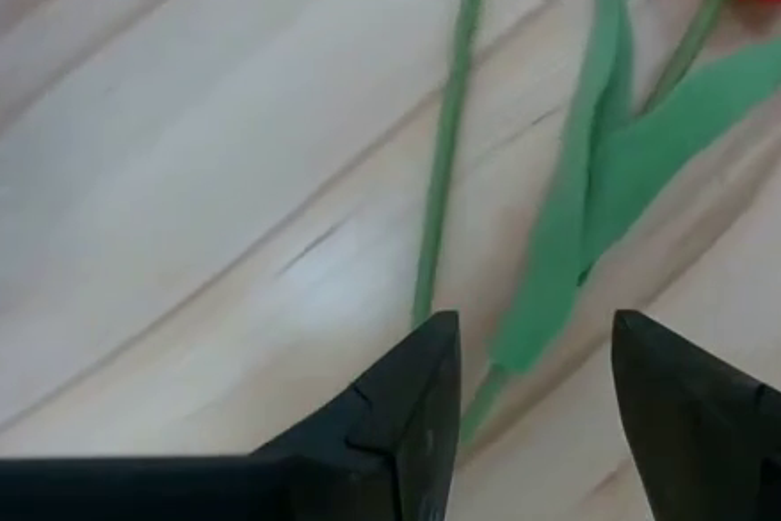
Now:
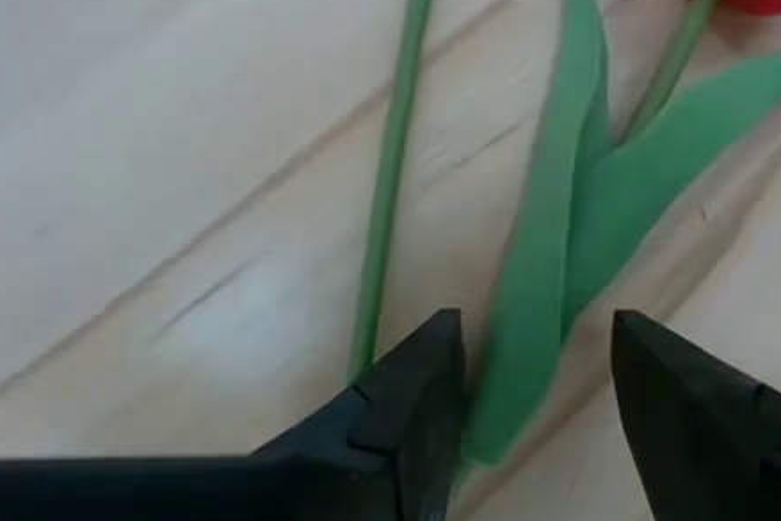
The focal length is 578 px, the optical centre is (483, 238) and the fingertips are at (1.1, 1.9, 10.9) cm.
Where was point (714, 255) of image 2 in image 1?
[731, 215]
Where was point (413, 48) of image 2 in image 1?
[462, 51]
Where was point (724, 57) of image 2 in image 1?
[740, 42]
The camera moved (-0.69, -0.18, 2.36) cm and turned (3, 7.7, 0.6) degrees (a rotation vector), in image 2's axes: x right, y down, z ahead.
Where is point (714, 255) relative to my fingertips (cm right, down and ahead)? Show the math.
Same point in image 1: (731, 215)
Lens distortion: small
With the camera's turn undone = (731, 215) rotated by (-3, -7.7, -0.6) degrees = (643, 244)
Shift in x = 643 - 714 = -71 px
Pixels from centre = 643 - 483 = 160 px
Depth = (focal length * move right - pixels from centre * move ahead) / shift = (578 * (-0.69) - 160 * 2.36) / (-71) = (-398.82 - 377.6) / (-71) = -776.42 / (-71) = 10.9 cm
Right of the camera = (x - centre x) * depth / focal length = (714 - 483) * 10.9 / 578 = 4.4 cm
Down from the camera = (y - centre y) * depth / focal length = (255 - 238) * 10.9 / 578 = 0.3 cm
From the fingertips = (right, down, depth) - fingertips = (4.4, 0.3, 10.9) - (1.1, 1.9, 10.9) = (3.3, -1.6, 0.0) cm
Would closing now pinch that exact spot? maybe
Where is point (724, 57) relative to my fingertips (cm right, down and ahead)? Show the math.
Same point in image 1: (740, 42)
Lens distortion: small
With the camera's turn undone = (740, 42) rotated by (-3, -7.7, -0.6) degrees = (647, 82)
Shift in x = 647 - 724 = -77 px
Pixels from centre = 647 - 483 = 164 px
Depth = (focal length * move right - pixels from centre * move ahead) / shift = (578 * (-0.69) - 164 * 2.36) / (-77) = (-398.82 - 387.04) / (-77) = -785.86 / (-77) = 10.2 cm
Right of the camera = (x - centre x) * depth / focal length = (724 - 483) * 10.2 / 578 = 4.3 cm
Down from the camera = (y - centre y) * depth / focal length = (57 - 238) * 10.2 / 578 = -3.2 cm
From the fingertips = (right, down, depth) - fingertips = (4.3, -3.2, 10.2) - (1.1, 1.9, 10.9) = (3.2, -5.1, -0.7) cm
Would closing now pinch that exact spot? no
